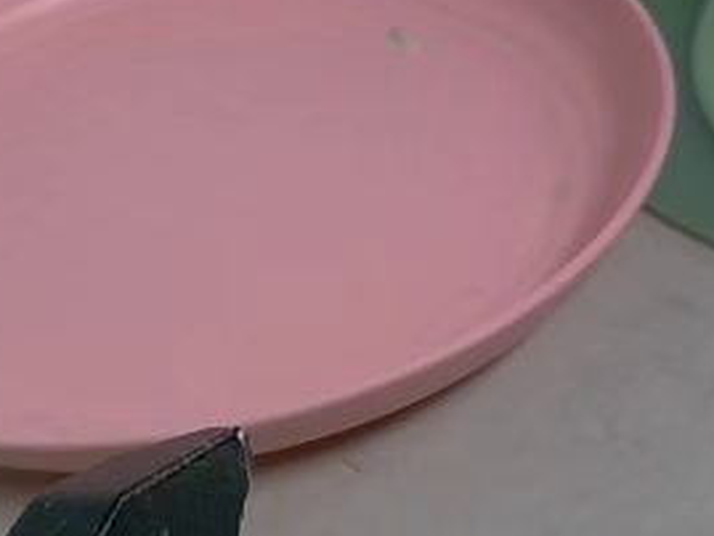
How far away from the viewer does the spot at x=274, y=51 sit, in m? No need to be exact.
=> Its depth is about 0.27 metres.
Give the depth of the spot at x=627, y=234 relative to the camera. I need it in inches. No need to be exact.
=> Around 8 inches.
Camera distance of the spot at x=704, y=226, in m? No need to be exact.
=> 0.21 metres, roughly.
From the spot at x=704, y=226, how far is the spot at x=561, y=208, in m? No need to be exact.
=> 0.03 metres
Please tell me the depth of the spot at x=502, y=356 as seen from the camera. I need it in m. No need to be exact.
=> The spot at x=502, y=356 sits about 0.19 metres away.
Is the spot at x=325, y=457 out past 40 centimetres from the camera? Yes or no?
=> no
